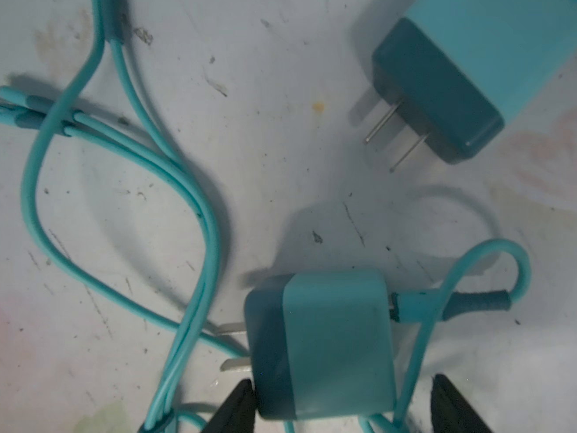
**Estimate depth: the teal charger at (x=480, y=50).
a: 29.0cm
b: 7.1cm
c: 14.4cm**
b

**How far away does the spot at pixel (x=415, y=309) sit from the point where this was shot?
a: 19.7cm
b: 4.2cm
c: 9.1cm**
c

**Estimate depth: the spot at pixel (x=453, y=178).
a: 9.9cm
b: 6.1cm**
a

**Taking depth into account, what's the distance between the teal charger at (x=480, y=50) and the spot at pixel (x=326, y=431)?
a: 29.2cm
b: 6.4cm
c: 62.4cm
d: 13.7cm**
d

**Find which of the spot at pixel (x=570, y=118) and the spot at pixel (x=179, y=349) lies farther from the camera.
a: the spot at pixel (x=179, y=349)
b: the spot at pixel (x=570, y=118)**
a

